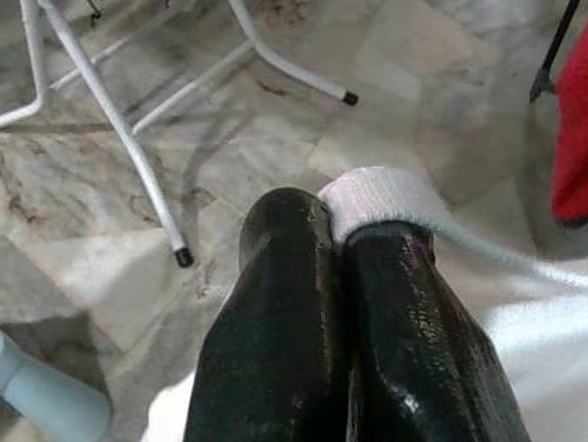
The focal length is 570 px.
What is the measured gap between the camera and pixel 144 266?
0.934 meters

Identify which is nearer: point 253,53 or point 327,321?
point 327,321

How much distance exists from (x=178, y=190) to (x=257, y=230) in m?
0.963

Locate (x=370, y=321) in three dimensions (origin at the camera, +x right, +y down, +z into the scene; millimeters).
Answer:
(8, 11, 64)

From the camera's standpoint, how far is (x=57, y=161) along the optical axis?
1072 millimetres

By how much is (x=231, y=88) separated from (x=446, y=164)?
467 millimetres

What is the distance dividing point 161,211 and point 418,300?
887mm

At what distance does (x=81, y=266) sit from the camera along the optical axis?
94.0cm

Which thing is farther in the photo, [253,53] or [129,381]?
[253,53]

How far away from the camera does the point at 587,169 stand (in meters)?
0.729

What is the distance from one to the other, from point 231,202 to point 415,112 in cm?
40.5

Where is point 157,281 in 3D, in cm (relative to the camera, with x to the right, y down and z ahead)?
(-22.1, 9.7, 91.7)

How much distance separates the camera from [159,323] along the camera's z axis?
87.8 cm

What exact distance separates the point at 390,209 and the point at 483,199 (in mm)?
944

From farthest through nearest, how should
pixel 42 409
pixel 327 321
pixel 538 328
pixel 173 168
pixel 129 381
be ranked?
pixel 173 168, pixel 129 381, pixel 42 409, pixel 538 328, pixel 327 321

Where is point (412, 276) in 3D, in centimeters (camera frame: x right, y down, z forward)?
(1.4, 0.7, 6.9)

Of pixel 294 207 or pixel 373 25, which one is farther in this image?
pixel 373 25

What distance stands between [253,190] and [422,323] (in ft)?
3.127

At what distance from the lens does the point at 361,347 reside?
0.209 feet

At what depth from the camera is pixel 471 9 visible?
1.290 meters

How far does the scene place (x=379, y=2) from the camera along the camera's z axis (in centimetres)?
131.1

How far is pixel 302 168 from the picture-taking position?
1.033 m

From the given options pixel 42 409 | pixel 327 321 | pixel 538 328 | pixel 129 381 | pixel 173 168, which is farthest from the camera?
pixel 173 168
